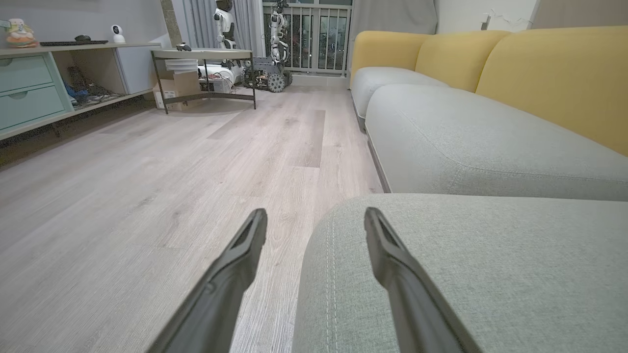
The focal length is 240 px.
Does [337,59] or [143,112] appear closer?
[143,112]

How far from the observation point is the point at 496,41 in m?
1.28

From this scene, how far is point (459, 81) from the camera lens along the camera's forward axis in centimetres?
148.8

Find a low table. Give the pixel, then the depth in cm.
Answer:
(206, 73), 230.2 cm

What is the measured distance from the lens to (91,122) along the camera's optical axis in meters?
1.71

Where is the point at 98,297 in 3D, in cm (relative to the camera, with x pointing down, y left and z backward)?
(29.2, 52.0, -57.5)

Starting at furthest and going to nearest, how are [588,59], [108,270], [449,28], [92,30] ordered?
1. [449,28]
2. [92,30]
3. [588,59]
4. [108,270]

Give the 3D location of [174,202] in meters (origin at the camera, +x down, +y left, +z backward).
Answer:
(0.098, 0.526, -0.924)

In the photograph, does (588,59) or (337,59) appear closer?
(588,59)

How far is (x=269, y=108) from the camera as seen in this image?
86.39 inches

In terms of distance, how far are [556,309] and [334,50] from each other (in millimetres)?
3626

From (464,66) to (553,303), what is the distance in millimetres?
1605

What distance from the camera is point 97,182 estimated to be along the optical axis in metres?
1.03

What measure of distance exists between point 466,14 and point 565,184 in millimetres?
2249

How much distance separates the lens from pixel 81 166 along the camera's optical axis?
1.14m

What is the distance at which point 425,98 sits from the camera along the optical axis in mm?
1017

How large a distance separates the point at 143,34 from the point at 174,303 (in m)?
2.57

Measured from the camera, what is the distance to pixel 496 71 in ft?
3.97
